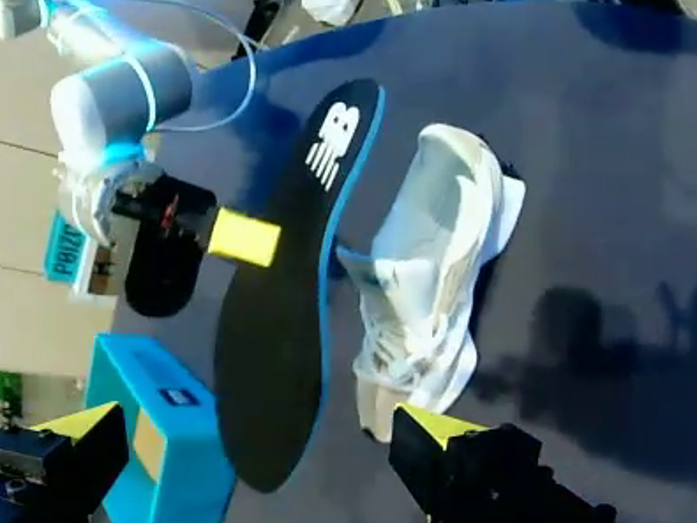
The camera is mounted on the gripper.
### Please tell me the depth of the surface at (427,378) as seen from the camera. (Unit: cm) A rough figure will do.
around 30 cm

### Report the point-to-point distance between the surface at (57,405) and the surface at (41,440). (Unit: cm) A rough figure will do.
around 551 cm

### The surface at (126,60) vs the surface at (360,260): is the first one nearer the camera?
nope

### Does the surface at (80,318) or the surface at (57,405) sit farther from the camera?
the surface at (57,405)

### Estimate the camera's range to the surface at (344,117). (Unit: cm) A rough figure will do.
around 21 cm

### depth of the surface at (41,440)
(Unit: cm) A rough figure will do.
around 6 cm

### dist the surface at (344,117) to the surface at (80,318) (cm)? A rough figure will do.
around 263 cm

